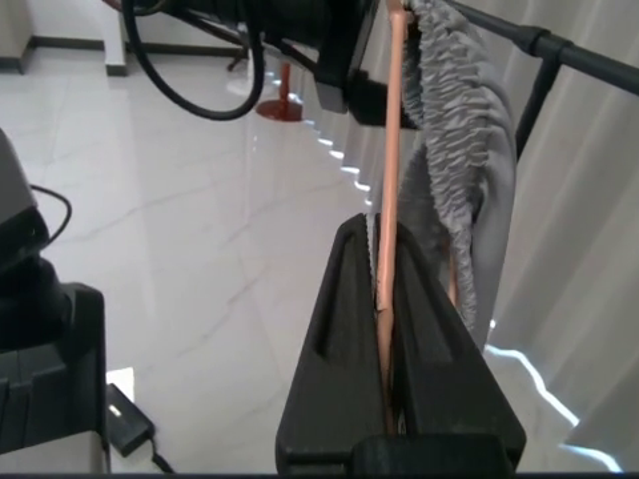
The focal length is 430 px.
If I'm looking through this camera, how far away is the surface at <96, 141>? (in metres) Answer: 2.42
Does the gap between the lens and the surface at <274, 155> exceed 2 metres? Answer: Yes
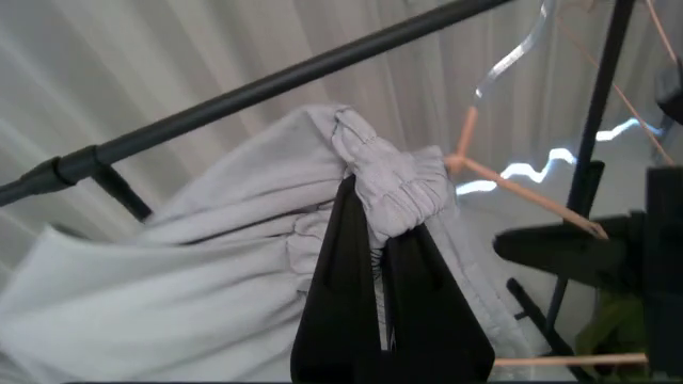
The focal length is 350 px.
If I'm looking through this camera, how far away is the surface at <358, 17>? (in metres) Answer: 0.96
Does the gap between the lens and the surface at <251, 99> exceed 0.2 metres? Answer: Yes
